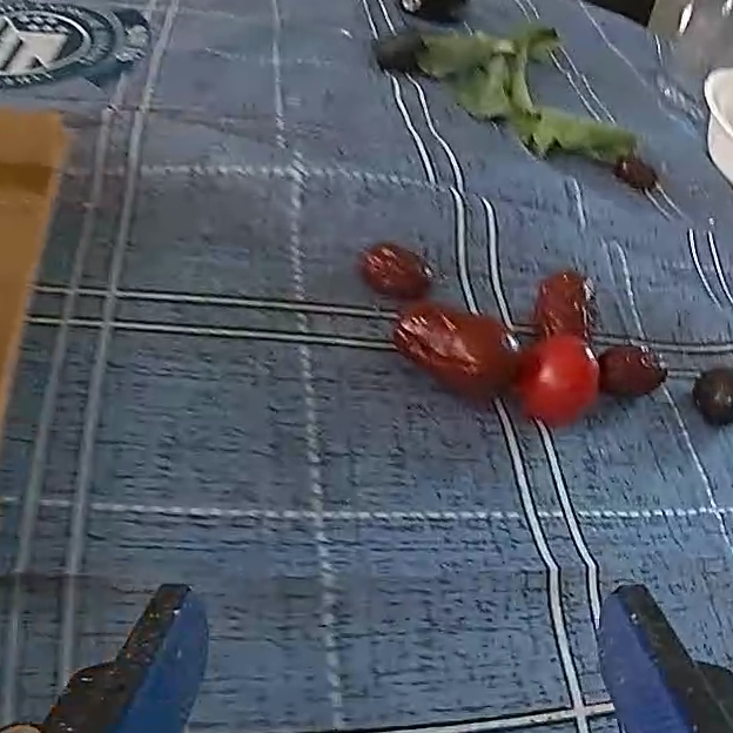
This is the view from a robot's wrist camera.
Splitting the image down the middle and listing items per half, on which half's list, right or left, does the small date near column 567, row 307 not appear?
Left.

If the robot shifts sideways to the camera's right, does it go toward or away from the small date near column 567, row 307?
Toward.

